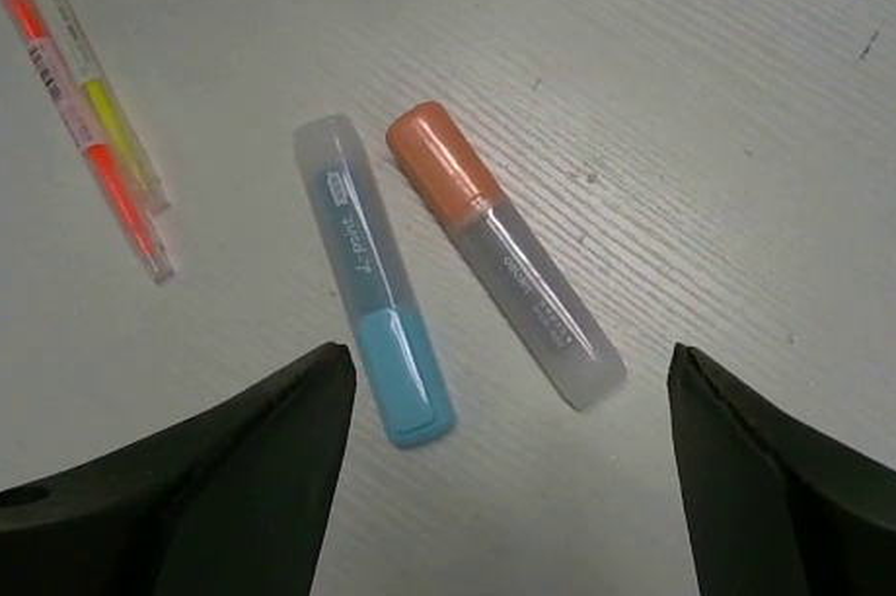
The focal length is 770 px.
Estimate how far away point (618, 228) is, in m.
0.27
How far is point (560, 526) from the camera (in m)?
0.26
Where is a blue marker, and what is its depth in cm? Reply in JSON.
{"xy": [392, 337], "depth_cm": 25.5}
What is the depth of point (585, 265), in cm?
27.1
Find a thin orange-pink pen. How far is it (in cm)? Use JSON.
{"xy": [80, 121], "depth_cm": 28.2}
